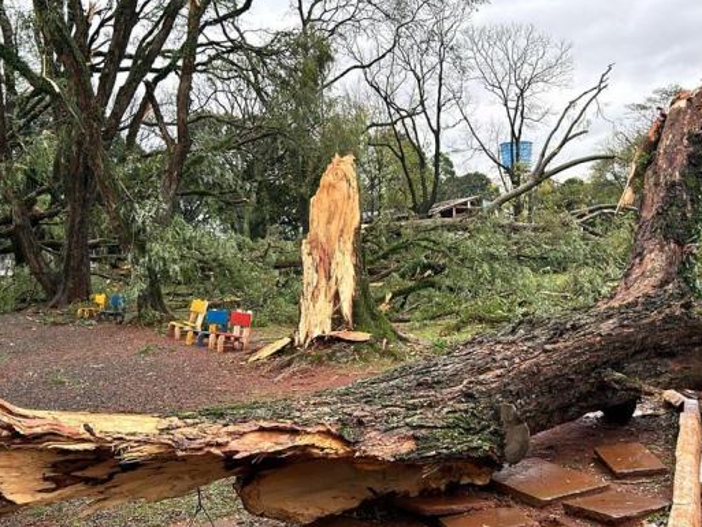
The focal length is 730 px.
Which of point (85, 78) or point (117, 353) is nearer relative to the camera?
point (117, 353)

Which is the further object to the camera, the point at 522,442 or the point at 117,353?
the point at 117,353

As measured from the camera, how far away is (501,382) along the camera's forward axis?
3.73 meters

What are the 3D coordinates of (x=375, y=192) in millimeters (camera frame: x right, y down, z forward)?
(995, -2864, 29356)

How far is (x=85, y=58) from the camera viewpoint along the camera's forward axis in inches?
462

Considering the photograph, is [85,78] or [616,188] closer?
[85,78]

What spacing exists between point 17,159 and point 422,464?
11.3 m

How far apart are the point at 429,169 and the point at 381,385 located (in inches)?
1198

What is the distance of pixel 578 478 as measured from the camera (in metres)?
3.61

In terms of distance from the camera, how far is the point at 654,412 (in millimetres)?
4906

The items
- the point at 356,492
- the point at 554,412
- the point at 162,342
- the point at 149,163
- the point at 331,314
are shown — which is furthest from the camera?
the point at 149,163

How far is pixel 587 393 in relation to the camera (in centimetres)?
419

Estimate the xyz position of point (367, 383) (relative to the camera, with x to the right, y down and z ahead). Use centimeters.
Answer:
(8, 61, 372)

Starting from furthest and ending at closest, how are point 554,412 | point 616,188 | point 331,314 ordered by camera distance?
point 616,188, point 331,314, point 554,412

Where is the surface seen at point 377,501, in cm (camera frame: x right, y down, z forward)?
(12, 107, 328)

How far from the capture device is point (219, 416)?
2.89m

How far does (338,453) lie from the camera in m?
2.92

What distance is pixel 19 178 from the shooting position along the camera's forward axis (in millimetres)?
12036

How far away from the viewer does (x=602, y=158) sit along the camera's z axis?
35.9 ft

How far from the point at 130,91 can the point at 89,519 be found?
383 inches

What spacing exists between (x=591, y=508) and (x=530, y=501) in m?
0.28

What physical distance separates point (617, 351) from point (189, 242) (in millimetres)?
7994

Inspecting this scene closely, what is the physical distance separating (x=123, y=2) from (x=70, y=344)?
220 inches
